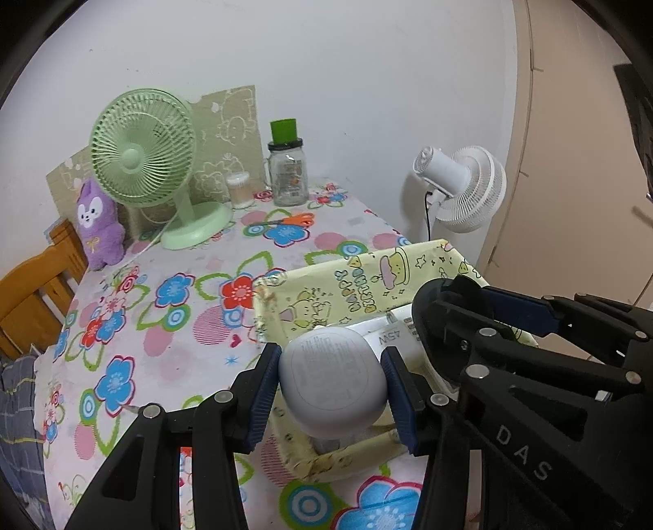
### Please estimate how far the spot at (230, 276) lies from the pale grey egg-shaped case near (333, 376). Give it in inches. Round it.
12 in

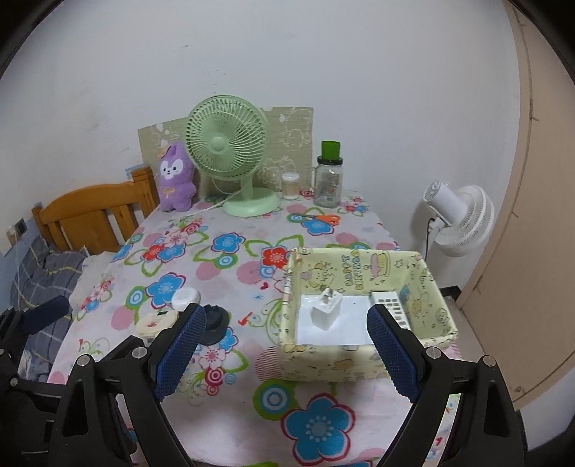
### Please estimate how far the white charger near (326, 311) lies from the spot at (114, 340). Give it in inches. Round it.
14 in

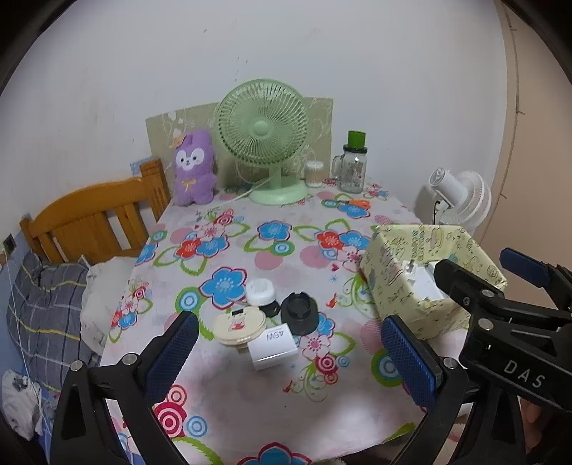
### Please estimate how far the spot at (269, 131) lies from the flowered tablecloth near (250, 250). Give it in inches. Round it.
10 in

